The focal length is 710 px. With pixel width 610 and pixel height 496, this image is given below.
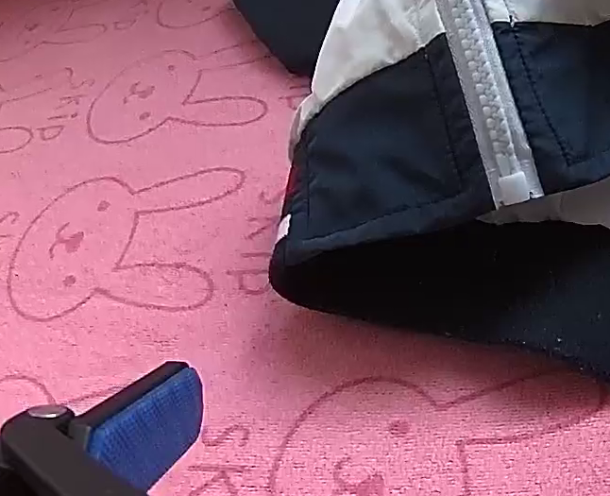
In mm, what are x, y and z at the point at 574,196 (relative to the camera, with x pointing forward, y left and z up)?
(196, -79, 15)

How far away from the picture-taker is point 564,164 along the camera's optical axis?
18.3 cm

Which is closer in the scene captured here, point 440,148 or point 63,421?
point 63,421

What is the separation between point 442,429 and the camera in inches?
7.92

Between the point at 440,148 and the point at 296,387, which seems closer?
the point at 440,148

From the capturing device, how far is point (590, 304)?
7.62 inches

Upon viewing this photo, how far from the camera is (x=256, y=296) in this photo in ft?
0.81

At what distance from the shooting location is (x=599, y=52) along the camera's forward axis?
0.637ft

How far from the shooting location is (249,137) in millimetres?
305

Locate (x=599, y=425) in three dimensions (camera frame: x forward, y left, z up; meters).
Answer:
(0.189, -0.084, -0.054)

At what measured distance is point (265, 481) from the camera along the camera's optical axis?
0.20 metres

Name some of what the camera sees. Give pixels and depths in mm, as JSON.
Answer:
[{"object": "white zipper", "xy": [485, 81], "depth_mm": 185}]

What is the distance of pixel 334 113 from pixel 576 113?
0.237 ft

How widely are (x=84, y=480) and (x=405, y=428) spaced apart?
0.450ft

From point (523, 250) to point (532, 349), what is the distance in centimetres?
3.1

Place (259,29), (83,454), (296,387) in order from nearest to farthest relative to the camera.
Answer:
(83,454) < (296,387) < (259,29)

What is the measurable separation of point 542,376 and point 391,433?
0.161ft

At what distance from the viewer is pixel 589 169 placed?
183 mm
